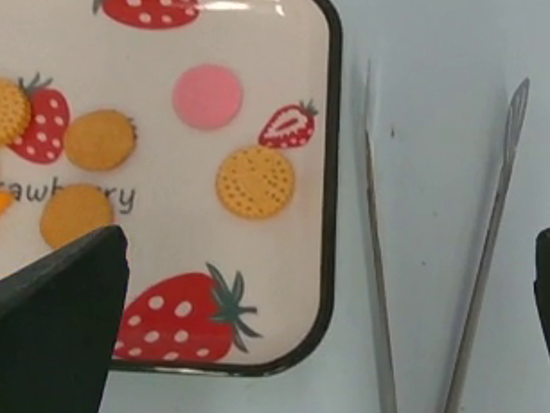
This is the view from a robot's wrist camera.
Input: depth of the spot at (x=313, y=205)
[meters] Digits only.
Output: 0.437
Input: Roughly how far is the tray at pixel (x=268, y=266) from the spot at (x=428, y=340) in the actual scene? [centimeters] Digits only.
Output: 10.5
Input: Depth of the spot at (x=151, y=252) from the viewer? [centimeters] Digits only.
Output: 43.1
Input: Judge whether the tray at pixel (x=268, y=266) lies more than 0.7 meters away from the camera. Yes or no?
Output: No
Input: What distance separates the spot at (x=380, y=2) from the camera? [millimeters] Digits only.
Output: 490
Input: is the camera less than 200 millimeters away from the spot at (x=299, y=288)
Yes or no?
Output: No
